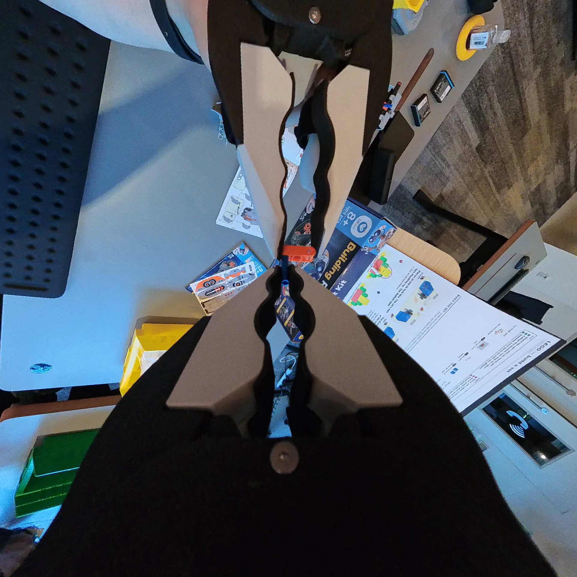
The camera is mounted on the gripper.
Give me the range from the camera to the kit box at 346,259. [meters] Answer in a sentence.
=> The camera sees the kit box at 346,259 at a depth of 0.480 m.
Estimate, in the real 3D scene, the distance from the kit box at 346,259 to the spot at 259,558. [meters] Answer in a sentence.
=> Taking depth into account, the kit box at 346,259 and the spot at 259,558 are 0.469 m apart.
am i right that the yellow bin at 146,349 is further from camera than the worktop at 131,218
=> yes
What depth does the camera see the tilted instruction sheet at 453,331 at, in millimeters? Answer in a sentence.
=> Measured from the camera, the tilted instruction sheet at 453,331 is 496 mm away.
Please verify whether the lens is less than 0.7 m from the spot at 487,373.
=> yes
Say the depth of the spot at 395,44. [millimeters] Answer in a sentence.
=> From the viewpoint of this photo, the spot at 395,44 is 479 mm away.
